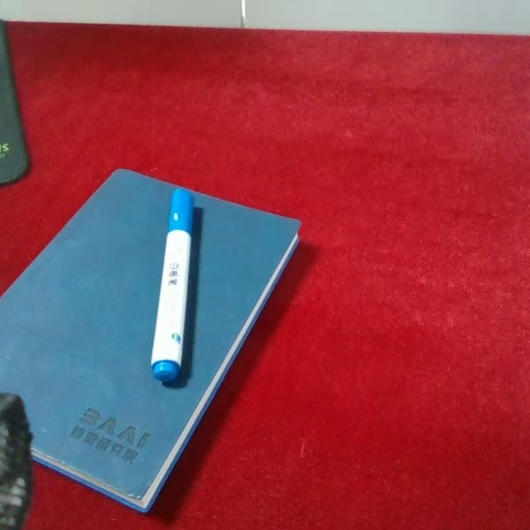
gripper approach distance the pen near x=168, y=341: 24 cm.
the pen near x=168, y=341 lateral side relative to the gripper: Left.
